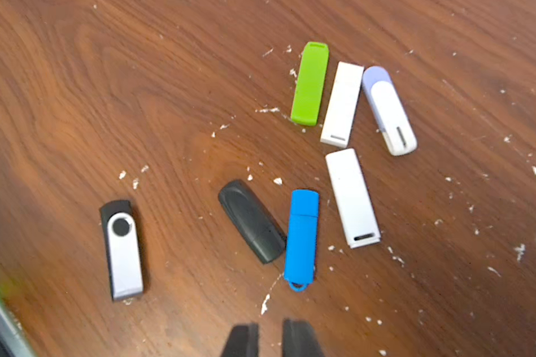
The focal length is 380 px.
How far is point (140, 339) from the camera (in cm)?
22.7
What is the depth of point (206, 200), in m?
0.254
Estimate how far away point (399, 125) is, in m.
0.252
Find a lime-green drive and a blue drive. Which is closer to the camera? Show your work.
Lime-green drive: pixel (313, 59), depth ≈ 27.7 cm
Blue drive: pixel (299, 275), depth ≈ 22.5 cm
Compare the depths: 22.5 < 27.7
Closer to the camera: blue drive
